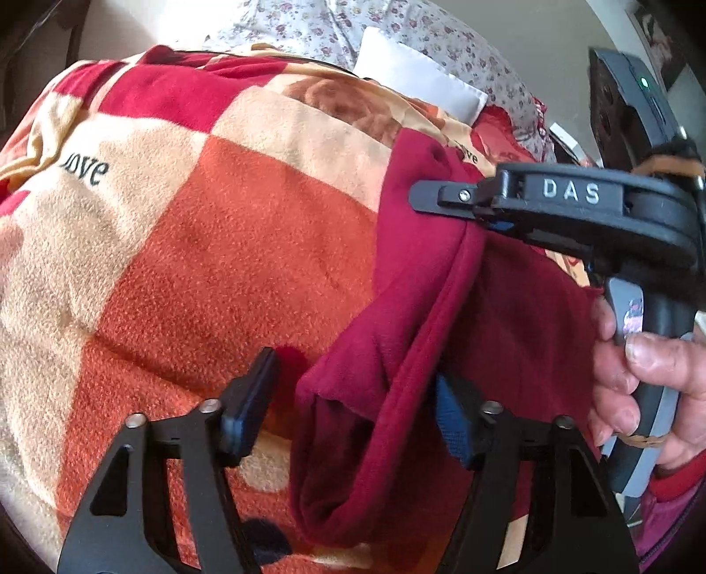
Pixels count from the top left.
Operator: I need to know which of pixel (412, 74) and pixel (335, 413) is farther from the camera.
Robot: pixel (412, 74)
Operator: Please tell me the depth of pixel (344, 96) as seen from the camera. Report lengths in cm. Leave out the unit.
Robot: 23.2
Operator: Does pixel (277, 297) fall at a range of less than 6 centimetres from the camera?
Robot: No.
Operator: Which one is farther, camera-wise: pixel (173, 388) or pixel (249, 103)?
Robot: pixel (249, 103)
